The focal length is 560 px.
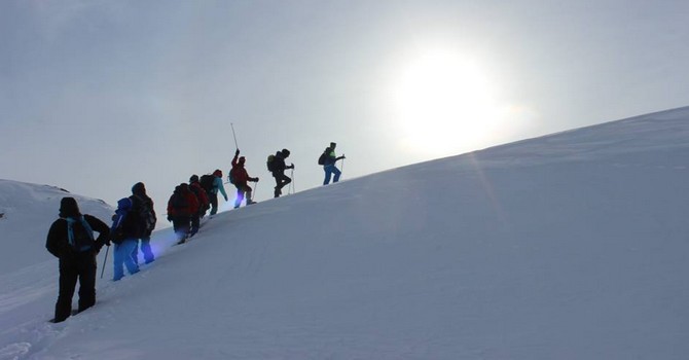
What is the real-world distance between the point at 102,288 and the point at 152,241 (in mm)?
4984

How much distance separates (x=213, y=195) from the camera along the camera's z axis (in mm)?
14766

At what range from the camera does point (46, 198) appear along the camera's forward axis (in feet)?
104

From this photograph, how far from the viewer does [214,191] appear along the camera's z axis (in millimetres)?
14797

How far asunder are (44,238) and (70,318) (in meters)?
20.9

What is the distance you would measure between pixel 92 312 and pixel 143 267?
2651 millimetres

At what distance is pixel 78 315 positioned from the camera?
7.73m

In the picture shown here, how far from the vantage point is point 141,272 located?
1009 centimetres

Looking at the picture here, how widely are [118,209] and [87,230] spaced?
1551 millimetres

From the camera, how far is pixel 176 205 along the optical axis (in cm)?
1156

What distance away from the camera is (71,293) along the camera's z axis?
305 inches

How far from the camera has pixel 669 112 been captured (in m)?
16.3

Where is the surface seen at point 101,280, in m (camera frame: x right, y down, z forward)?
(-4.55, 1.88, 10.40)

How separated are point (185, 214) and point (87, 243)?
3.64m

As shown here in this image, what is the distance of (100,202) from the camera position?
109 feet

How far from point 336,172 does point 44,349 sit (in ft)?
45.0

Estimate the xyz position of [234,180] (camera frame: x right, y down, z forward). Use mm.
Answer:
(-3183, 15, 16156)

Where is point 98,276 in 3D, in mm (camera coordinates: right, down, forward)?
(-4929, 1924, 11125)
